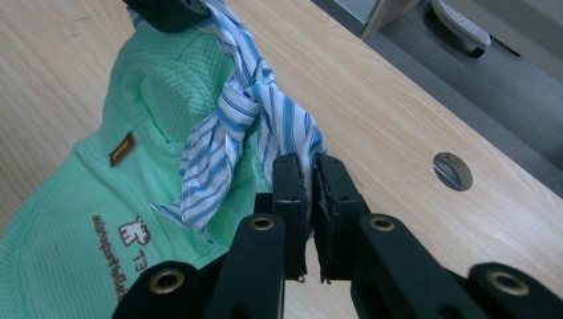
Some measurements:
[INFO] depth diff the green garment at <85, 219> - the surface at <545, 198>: -0.119 meters
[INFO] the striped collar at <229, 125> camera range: 0.110 meters
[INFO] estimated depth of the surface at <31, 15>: 0.302 meters
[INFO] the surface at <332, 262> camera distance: 0.075 meters
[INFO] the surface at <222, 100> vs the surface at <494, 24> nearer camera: the surface at <222, 100>
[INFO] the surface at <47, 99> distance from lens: 0.259 meters
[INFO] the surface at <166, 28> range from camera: 0.125 meters
